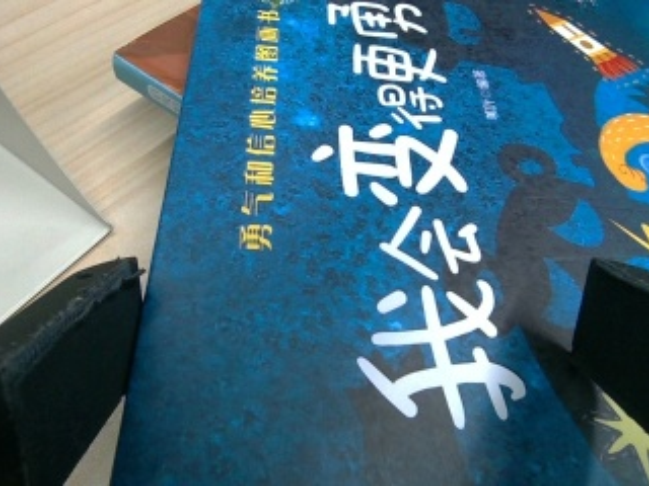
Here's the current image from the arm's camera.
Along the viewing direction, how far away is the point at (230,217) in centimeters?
9.4 centimetres
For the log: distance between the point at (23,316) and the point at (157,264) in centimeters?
2.8 centimetres
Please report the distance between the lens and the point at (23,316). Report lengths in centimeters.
6.1 centimetres
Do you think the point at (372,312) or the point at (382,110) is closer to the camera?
The point at (372,312)
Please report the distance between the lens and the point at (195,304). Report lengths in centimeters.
8.4 centimetres
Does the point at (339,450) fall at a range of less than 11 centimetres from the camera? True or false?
True
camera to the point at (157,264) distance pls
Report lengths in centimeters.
8.7 centimetres
